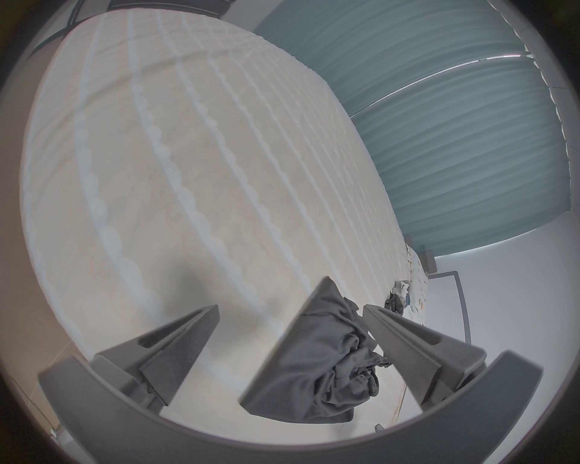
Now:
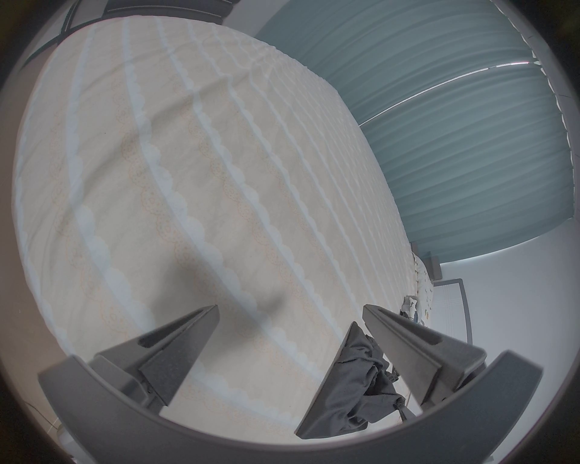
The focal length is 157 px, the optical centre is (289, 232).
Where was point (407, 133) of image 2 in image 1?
[399, 124]
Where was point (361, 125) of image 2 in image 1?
[353, 116]
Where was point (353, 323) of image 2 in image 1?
[326, 277]
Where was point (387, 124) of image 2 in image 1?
[380, 115]
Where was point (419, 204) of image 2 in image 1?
[412, 195]
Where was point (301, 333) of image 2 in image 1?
[249, 257]
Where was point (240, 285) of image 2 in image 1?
[183, 180]
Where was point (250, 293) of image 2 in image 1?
[192, 190]
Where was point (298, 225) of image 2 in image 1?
[259, 155]
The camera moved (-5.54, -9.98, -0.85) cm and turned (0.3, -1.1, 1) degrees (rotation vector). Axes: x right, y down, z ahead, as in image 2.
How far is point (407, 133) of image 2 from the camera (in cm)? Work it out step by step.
Same point in image 1: (399, 124)
Lens distortion: too large to triangulate
Depth by eye ≈ 100.1 cm
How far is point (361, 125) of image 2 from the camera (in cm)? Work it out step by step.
Same point in image 1: (353, 116)
Lens distortion: too large to triangulate
Depth by eye ≈ 117.6 cm
